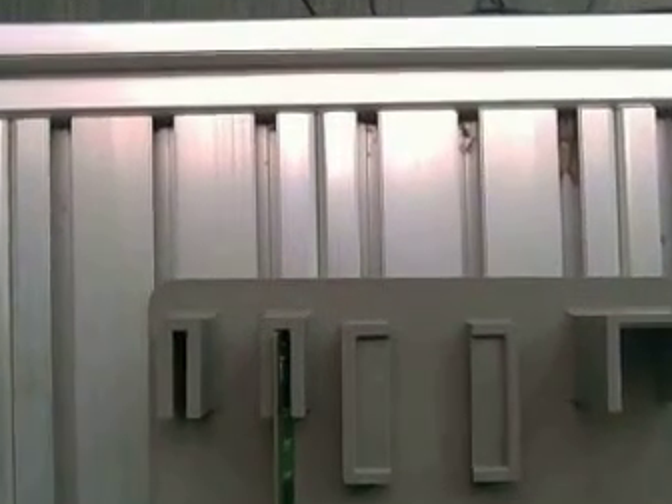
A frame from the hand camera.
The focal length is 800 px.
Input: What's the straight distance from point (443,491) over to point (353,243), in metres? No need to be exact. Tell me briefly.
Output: Approximately 0.10 m.
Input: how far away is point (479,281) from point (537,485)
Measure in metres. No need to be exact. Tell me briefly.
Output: Around 0.08 m, point to point.
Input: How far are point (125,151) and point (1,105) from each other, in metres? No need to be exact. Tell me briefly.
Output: 0.05 m or so.
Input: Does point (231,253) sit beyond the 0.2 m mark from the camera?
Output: Yes.
